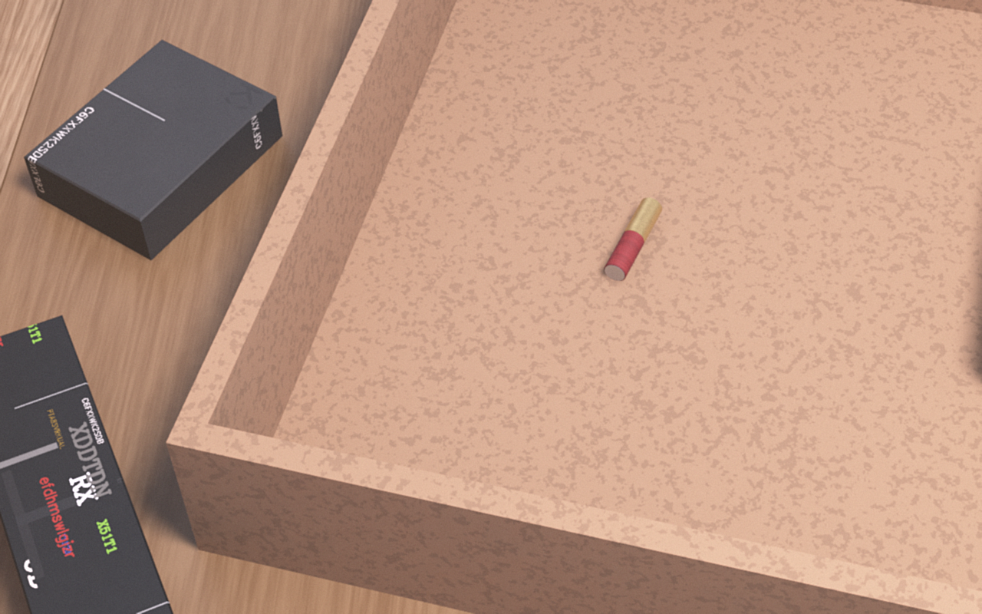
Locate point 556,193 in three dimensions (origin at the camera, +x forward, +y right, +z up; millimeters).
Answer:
(767, 30, 53)

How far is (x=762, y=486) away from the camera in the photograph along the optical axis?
26.18 inches

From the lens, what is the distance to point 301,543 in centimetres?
62.8

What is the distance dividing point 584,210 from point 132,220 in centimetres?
20.3

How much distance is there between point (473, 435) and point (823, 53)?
28.4 centimetres

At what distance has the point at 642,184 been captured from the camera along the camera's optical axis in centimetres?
76.9

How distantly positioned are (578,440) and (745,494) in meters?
0.071

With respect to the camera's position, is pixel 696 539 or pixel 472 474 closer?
pixel 696 539

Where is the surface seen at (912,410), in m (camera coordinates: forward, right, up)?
(0.687, 0.174, -0.043)

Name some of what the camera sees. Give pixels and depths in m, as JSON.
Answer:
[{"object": "box", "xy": [155, 148], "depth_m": 0.755}]

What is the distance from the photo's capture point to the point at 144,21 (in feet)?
2.793

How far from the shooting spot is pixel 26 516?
620 mm

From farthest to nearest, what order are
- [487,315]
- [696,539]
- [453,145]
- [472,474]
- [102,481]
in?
[453,145] > [487,315] > [472,474] > [102,481] > [696,539]

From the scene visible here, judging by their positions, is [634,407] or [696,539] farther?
[634,407]

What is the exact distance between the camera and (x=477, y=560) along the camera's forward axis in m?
0.603

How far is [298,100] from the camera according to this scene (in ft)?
2.666

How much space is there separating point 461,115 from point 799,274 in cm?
18.2

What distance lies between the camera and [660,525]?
57.1cm
